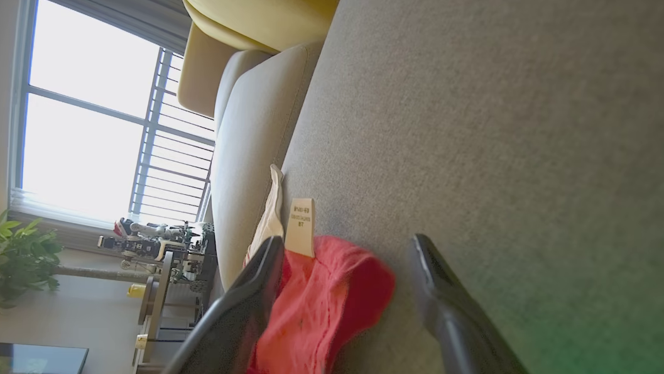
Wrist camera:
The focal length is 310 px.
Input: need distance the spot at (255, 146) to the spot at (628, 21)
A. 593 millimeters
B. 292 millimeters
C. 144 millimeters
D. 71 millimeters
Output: A. 593 millimeters
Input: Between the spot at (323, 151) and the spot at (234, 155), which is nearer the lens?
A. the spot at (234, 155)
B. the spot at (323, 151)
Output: B. the spot at (323, 151)
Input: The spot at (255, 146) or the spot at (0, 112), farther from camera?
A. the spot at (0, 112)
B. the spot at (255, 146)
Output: A. the spot at (0, 112)
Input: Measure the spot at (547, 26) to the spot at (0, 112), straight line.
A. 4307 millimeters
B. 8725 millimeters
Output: A. 4307 millimeters
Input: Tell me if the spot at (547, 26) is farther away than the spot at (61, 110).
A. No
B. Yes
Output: A. No
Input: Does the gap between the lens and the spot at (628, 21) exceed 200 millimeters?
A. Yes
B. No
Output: B. No
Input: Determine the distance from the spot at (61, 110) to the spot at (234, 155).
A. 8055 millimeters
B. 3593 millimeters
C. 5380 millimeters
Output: B. 3593 millimeters
